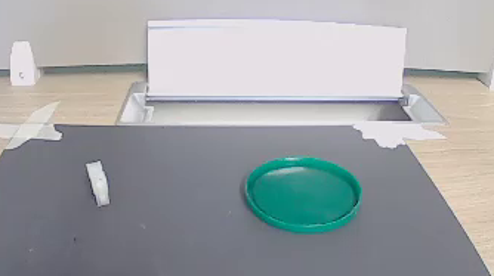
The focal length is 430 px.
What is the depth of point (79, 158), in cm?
32.7
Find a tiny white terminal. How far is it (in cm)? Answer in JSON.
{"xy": [98, 182], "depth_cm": 26.9}
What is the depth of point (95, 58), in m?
0.477
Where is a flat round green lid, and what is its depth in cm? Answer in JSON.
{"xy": [303, 194], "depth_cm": 30.7}
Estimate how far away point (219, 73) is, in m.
0.482
